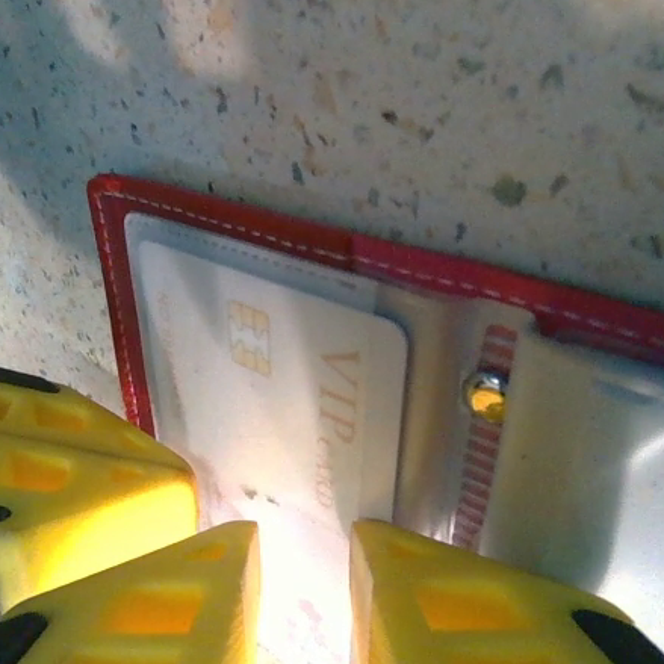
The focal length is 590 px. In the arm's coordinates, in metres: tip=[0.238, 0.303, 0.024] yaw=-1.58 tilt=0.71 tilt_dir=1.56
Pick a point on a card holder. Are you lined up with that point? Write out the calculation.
Card holder: pixel (265, 227)
Going straight down, the gripper lands at: (335, 522)
Error right in the picture ≈ -0.015 m
Error up in the picture ≈ 0.047 m
Picture right, in the arm's axes = (cos(yaw), sin(yaw)) = (cos(-1.58), sin(-1.58)) = (-0.009, -1.000)
Picture up, in the arm's axes = (-sin(yaw), cos(yaw)) = (1.000, -0.009)
Move = error right · picture right + error up · picture up = -0.015 · (-0.009, -1.000) + 0.047 · (1.000, -0.009) = (0.047, 0.015) m
Target = tip + move = (0.238, 0.303) + (0.047, 0.015) = (0.285, 0.318) m
Distance to move = √(0.047² + 0.015²) = 0.049 m
Lined up (within 0.02 m)? 0.049 ≥ 0.02, so no
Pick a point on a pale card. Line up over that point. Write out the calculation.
Pale card: pixel (280, 401)
Going straight down, the gripper lands at: (335, 522)
Error right in the picture ≈ -0.010 m
Error up in the picture ≈ 0.020 m
Picture right, in the arm's axes = (cos(yaw), sin(yaw)) = (cos(-1.58), sin(-1.58)) = (-0.009, -1.000)
Picture up, in the arm's axes = (-sin(yaw), cos(yaw)) = (1.000, -0.009)
Move = error right · picture right + error up · picture up = -0.010 · (-0.009, -1.000) + 0.020 · (1.000, -0.009) = (0.020, 0.010) m
Target = tip + move = (0.238, 0.303) + (0.020, 0.010) = (0.258, 0.313) m
Distance to move = √(0.020² + 0.010²) = 0.022 m
Lined up before moving (within 0.02 m)? 0.022 ≥ 0.02, so no
